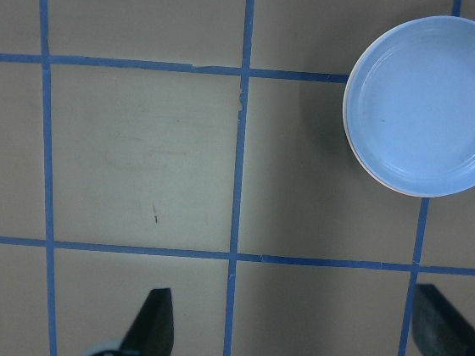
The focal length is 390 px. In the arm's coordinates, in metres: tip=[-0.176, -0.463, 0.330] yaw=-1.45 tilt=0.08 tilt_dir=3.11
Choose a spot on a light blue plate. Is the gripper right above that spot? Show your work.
Light blue plate: pixel (435, 97)
Where the gripper would land: (272, 150)
Gap right in the image ≈ 0.198 m
Gap up in the image ≈ 0.067 m
Image right, in the arm's axes = (cos(yaw), sin(yaw)) = (cos(-1.45), sin(-1.45)) = (0.121, -0.993)
Image up, in the arm's axes = (-sin(yaw), cos(yaw)) = (0.993, 0.121)
Move = gap right × image right + gap up × image up = 0.198 × (0.121, -0.993) + 0.067 × (0.993, 0.121) = (0.090, -0.189) m
Goal = tip + move = (-0.176, -0.463) + (0.090, -0.189) = (-0.086, -0.652) m
Length of the move = √(0.090² + (-0.189)²) = 0.209 m
Lined up (within 0.02 m)? 0.209 ≥ 0.02, so no
